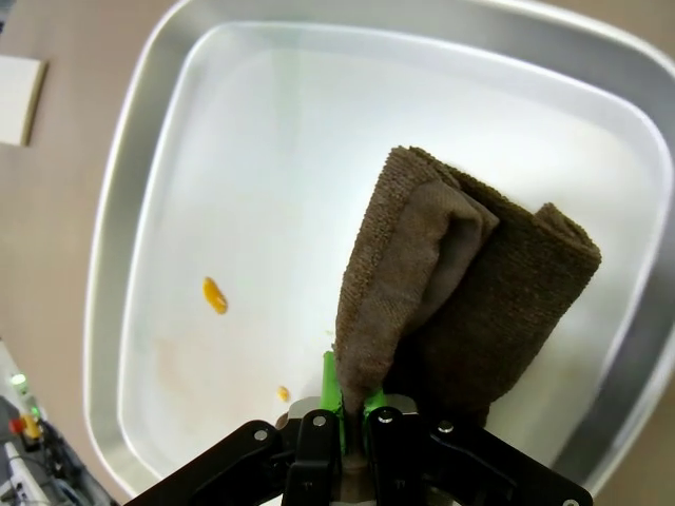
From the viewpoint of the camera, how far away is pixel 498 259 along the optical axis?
4.09 inches

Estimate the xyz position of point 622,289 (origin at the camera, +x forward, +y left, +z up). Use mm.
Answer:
(120, -111, -11)

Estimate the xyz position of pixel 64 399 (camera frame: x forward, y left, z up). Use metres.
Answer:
(0.334, 0.303, -0.154)

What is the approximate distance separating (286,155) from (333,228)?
44 mm

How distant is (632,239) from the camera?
0.118 m

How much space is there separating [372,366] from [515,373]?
0.148ft

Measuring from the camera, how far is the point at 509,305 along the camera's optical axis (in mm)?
103

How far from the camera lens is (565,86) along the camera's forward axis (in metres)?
0.123

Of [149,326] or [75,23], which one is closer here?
[149,326]

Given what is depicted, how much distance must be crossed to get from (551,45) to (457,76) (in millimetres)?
43

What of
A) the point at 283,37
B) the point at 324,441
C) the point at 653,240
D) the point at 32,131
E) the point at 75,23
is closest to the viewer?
the point at 324,441

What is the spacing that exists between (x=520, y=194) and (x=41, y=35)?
59.4 cm

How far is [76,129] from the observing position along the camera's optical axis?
281mm

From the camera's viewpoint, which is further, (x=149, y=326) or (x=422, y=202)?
(x=149, y=326)

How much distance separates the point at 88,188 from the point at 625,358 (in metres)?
0.369

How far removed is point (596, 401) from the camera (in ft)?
0.411

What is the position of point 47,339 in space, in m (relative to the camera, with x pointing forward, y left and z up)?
(0.337, 0.321, -0.088)

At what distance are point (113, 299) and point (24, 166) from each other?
0.293 m

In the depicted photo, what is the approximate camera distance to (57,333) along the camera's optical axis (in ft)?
1.053

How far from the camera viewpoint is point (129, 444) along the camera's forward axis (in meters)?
0.259

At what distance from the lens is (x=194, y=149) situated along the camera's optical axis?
8.21 inches

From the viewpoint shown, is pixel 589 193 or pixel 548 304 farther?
pixel 589 193

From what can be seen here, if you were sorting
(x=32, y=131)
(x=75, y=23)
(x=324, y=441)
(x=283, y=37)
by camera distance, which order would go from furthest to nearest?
1. (x=32, y=131)
2. (x=75, y=23)
3. (x=283, y=37)
4. (x=324, y=441)
